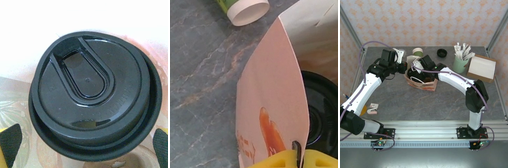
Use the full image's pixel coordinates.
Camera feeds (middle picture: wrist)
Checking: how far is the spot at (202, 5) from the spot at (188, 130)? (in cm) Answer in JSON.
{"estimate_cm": 19.0}
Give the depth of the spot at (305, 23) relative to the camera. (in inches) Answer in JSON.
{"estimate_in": 5.3}
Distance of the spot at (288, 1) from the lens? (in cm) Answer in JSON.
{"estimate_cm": 42.3}
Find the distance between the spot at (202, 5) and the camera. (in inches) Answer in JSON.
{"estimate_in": 16.1}
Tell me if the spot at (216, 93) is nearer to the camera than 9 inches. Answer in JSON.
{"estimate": false}
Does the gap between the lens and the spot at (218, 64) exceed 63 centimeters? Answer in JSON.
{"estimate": false}
